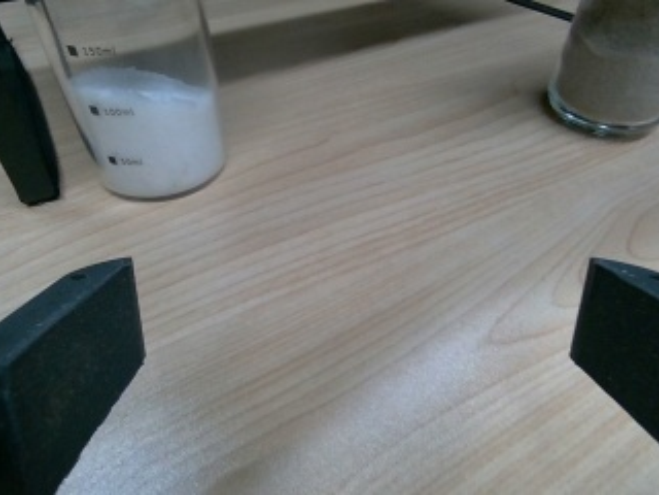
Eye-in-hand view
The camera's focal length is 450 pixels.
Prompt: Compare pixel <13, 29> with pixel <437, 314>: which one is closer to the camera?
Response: Pixel <437, 314>.

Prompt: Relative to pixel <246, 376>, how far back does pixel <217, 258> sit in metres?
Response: Approx. 0.023m.

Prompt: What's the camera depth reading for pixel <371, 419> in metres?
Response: Approx. 0.091m.

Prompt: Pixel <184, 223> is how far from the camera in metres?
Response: Approx. 0.128m.

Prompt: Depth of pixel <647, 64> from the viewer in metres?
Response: Approx. 0.152m.

